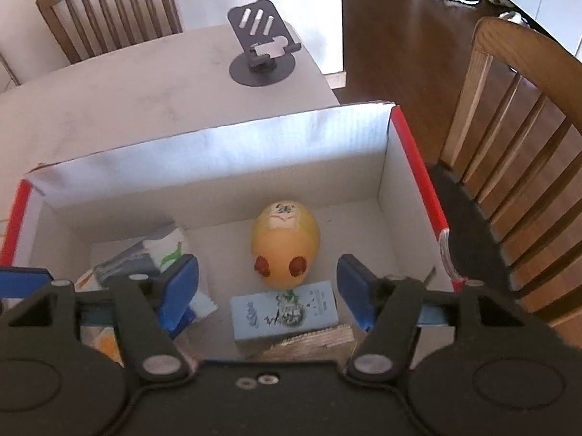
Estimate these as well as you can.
> Considering only width, is the yellow egg-shaped toy too wide to pass between fingers opened to 70 mm?
No.
> Please state how far the box at (350, 163) has to travel left/right, up/down and forward/back, in directions relative to the camera, to get to the yellow egg-shaped toy at (286, 232). Answer in mm.
Left by 49 mm, down by 45 mm, back by 38 mm.
